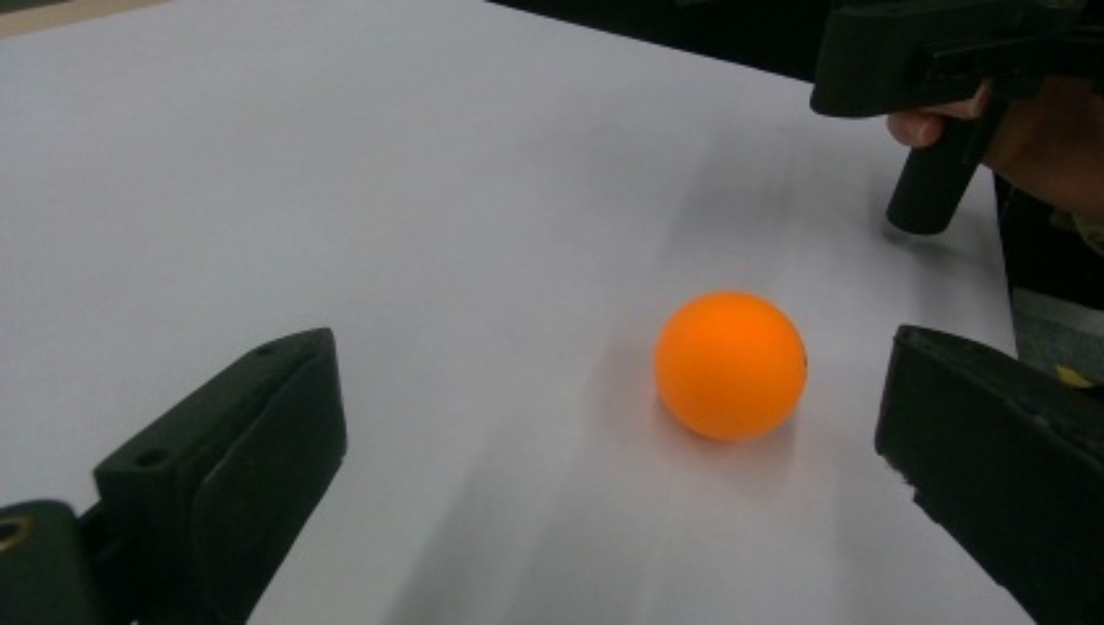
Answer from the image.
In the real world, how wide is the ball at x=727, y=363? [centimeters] 3.8
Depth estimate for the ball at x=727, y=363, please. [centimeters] 13.9
